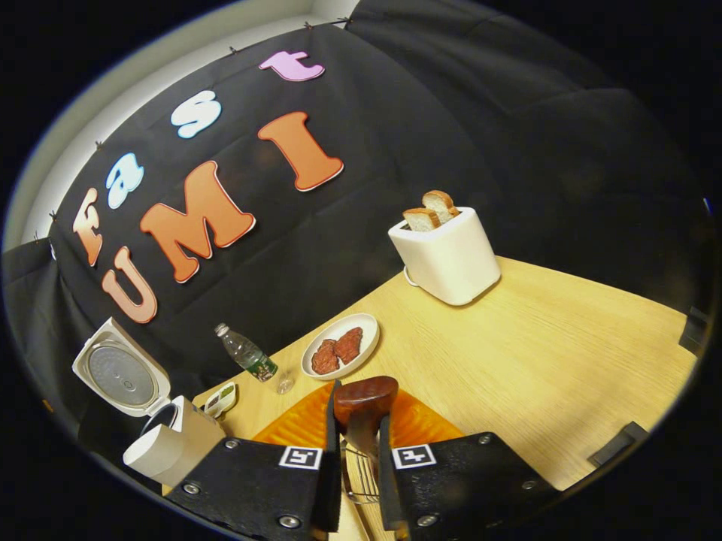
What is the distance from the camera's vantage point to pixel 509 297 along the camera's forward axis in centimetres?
34.2

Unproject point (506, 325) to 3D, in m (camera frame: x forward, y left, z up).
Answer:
(0.298, -0.212, -0.089)

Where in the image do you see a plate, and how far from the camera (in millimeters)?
(369, 332), 484 millimeters

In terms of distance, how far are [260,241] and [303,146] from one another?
351mm

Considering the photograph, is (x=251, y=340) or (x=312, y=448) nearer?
(x=312, y=448)

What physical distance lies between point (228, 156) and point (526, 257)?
1.074 meters

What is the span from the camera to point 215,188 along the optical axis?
59.7cm

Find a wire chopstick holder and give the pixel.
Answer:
[361, 481]

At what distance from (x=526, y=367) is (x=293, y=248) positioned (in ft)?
2.133

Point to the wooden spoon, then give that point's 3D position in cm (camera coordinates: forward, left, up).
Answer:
[363, 401], at (9.0, -0.1, -6.4)

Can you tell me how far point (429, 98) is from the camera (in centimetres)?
62.8

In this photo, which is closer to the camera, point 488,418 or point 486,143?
point 488,418

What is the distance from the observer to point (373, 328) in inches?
19.08

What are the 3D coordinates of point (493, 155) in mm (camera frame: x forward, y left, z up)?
(610, -428, 423)

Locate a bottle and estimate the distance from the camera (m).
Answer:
[247,355], 0.418 m

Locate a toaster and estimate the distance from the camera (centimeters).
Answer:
(445, 252), 34.8 centimeters

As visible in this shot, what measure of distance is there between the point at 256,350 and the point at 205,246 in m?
0.427

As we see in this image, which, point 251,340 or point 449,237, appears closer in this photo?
point 449,237

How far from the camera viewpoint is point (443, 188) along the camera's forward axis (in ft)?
2.356

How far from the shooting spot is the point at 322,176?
65.9cm

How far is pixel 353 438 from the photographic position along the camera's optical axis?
3.61 inches

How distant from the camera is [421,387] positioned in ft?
0.959
